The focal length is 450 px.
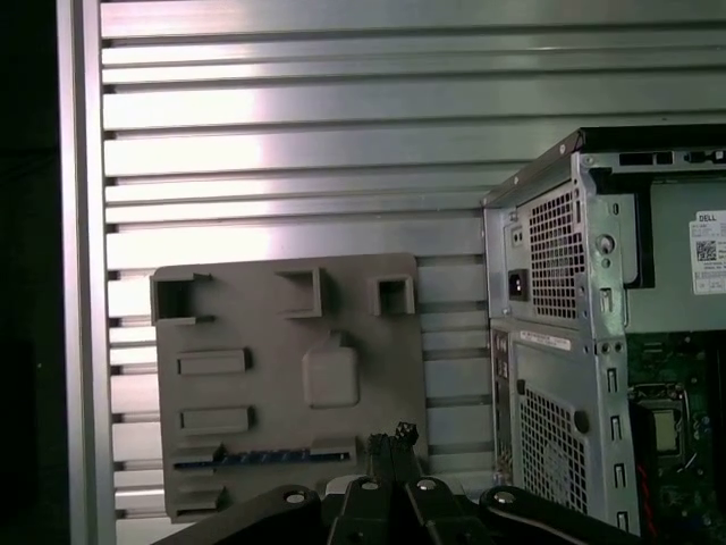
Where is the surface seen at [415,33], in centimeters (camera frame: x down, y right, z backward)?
(-21.3, 4.6, -38.9)

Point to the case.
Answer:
[556,342]

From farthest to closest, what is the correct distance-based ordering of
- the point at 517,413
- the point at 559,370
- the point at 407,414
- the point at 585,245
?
the point at 407,414, the point at 517,413, the point at 559,370, the point at 585,245

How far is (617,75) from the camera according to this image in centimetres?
39.3

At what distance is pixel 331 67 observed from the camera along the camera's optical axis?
387 millimetres

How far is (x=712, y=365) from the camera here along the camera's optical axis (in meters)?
0.366

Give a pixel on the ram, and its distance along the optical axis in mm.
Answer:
[262,458], 353 mm

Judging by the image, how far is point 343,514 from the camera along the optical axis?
3.65 inches

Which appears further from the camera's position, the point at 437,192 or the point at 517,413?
the point at 437,192

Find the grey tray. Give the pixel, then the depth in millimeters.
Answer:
(228,319), 370 millimeters

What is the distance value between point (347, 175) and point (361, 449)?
228mm

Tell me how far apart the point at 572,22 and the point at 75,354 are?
517mm

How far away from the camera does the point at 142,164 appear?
0.381 meters

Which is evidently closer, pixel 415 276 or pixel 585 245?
pixel 585 245

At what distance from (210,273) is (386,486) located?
11.87 inches

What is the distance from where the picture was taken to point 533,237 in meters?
0.310

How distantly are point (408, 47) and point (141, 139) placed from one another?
0.245 metres

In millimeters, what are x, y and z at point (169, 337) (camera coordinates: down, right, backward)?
(50, -160, -369)

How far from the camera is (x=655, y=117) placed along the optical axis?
0.393 metres

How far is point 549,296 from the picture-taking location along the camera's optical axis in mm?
288
